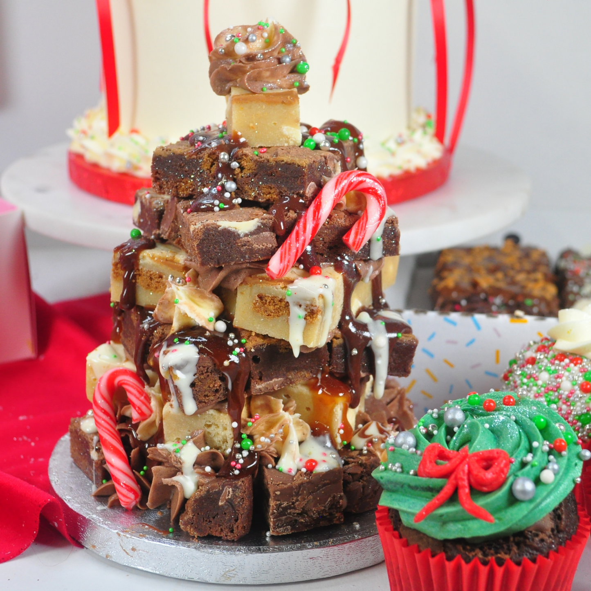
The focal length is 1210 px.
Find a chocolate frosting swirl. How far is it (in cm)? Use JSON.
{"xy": [256, 59], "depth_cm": 48.4}
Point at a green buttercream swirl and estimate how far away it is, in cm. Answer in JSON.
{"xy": [481, 438], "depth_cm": 45.8}
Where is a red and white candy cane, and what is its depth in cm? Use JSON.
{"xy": [111, 429], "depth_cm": 52.6}
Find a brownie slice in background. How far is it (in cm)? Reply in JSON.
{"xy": [495, 280], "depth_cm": 77.9}
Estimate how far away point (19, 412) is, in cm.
65.5
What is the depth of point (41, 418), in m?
0.643
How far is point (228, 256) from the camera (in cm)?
46.7
